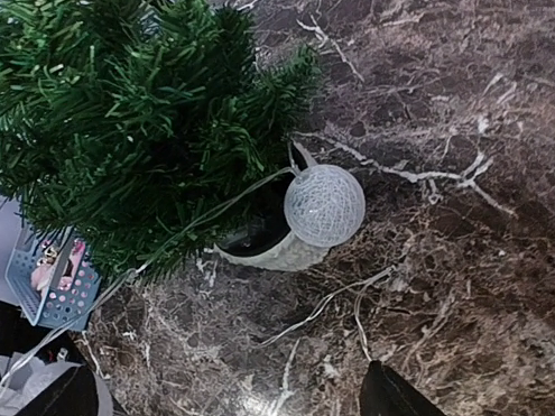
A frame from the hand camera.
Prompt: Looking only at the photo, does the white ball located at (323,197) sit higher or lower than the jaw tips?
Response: higher

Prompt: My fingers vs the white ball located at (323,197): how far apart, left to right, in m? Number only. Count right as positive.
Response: 0.055

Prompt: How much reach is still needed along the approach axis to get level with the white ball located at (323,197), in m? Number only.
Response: 0.134

